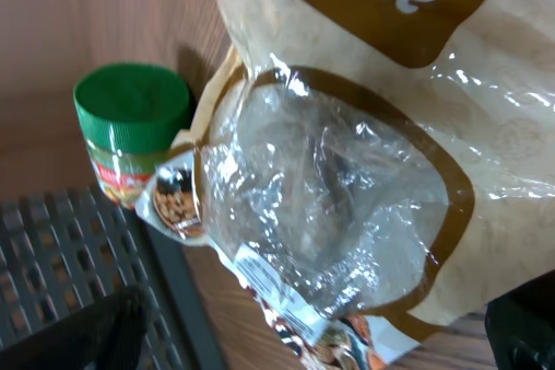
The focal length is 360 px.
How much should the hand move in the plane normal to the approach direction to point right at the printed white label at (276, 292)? 1.8 cm left / 3.6 cm down
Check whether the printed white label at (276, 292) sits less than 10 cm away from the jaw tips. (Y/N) Y
